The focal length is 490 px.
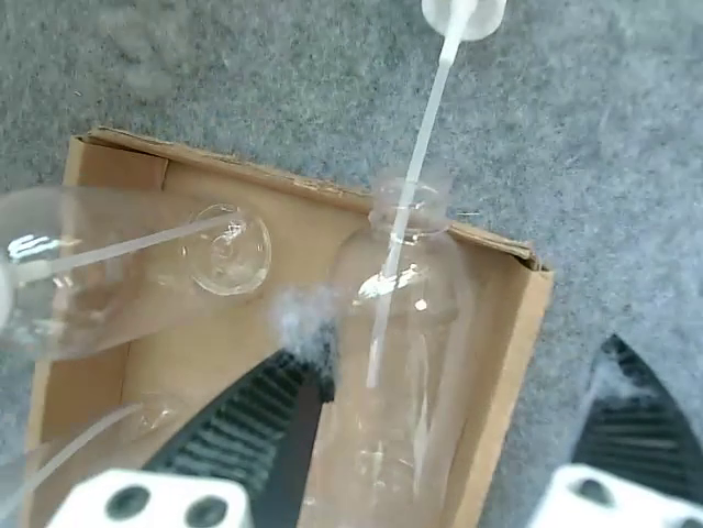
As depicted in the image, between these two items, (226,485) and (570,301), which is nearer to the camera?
(226,485)

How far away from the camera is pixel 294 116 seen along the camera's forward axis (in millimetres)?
180

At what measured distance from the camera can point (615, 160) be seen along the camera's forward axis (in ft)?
0.500

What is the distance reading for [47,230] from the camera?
0.112 metres

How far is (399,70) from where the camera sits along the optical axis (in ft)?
0.550

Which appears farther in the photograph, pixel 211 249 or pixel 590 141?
pixel 211 249

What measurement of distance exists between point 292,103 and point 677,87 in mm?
122

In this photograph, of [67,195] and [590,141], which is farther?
[590,141]

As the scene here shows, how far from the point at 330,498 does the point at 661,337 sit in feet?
0.409

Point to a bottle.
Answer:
[385,331]

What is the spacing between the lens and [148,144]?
156mm

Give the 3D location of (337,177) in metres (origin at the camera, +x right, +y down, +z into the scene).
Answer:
(-0.005, -0.031, 0.178)

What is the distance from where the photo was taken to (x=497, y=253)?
0.162 m

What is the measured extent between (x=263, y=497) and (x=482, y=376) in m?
0.090

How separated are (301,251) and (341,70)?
0.065m

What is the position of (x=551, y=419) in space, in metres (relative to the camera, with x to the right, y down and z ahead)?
(0.067, 0.052, 0.166)

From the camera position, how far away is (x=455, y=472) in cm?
15.3

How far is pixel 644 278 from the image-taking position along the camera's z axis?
0.154 m
